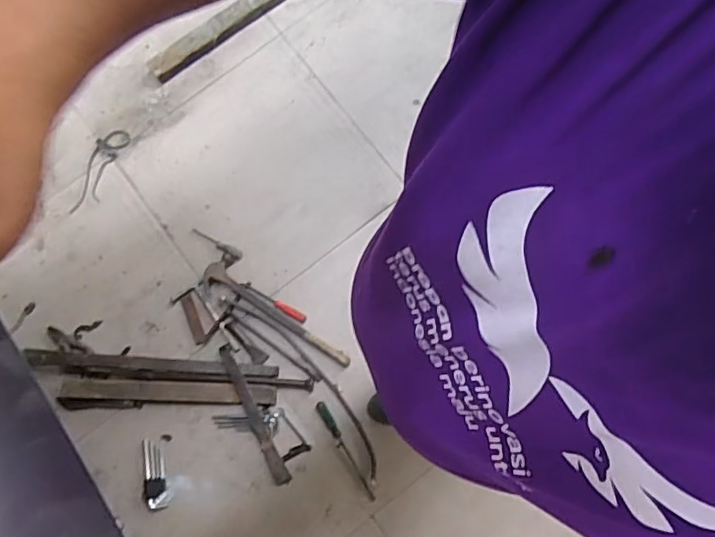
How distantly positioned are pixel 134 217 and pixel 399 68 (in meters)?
0.822

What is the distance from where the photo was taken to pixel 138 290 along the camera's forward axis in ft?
4.675

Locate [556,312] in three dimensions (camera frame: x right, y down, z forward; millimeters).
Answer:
(96, 21, 263)

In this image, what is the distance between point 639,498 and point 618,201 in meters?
0.163

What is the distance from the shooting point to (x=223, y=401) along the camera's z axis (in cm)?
136.5

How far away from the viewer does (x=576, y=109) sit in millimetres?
215

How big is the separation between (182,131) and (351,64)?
0.499m

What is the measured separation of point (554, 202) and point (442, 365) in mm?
185

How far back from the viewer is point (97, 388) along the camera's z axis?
4.434ft

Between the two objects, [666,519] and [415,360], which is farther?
[415,360]

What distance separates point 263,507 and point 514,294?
48.60 inches

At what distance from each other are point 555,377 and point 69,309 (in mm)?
1392

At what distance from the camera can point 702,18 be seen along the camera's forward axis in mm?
177

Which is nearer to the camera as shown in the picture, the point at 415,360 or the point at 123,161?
the point at 415,360

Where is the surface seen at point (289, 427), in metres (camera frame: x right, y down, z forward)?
(-0.171, 0.398, 1.358)

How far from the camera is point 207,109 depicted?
1.491 m

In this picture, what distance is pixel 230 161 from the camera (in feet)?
4.840

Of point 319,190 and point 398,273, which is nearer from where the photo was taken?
point 398,273

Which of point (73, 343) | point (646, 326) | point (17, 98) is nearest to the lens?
point (17, 98)

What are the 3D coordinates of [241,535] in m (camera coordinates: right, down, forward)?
(-0.283, 0.648, 1.320)

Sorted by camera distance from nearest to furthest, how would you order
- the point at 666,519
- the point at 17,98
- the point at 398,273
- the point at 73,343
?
1. the point at 17,98
2. the point at 666,519
3. the point at 398,273
4. the point at 73,343

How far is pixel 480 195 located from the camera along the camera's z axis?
275 mm

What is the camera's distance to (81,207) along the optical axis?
57.16 inches
